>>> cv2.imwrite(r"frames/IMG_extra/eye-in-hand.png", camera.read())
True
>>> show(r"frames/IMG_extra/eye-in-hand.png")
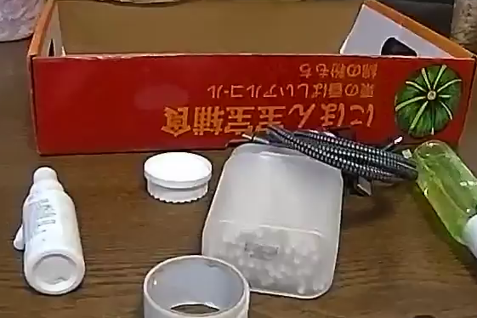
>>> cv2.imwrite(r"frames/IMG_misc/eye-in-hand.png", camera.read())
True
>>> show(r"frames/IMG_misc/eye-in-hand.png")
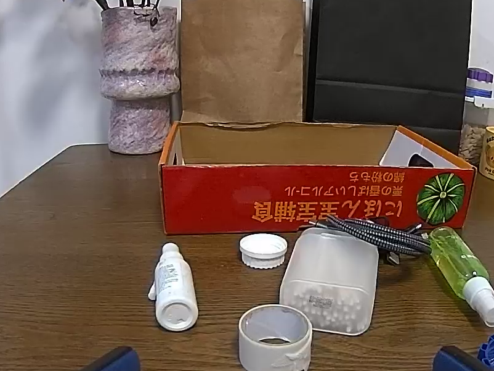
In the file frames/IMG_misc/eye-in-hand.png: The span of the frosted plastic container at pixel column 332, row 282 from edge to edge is sixty-two millimetres.
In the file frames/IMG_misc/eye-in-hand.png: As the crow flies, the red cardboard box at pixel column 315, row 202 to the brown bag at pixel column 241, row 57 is three hundred seventy-eight millimetres.
